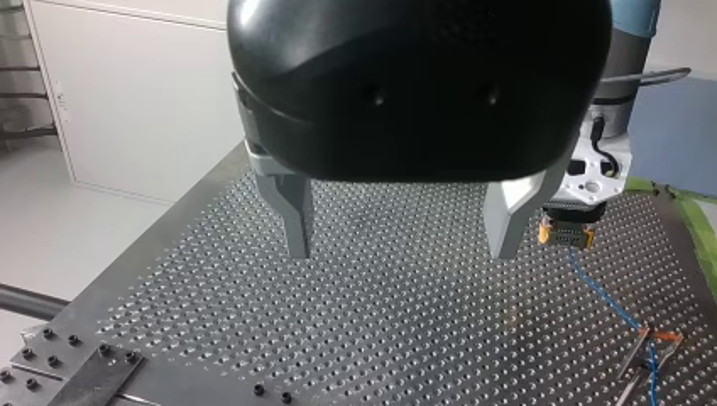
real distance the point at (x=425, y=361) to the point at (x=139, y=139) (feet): 5.0
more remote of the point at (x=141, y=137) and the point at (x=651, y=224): point at (x=141, y=137)
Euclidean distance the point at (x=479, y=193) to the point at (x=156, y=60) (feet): 3.9
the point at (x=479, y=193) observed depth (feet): 3.0
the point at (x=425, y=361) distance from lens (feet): 1.9
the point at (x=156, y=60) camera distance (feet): 5.2
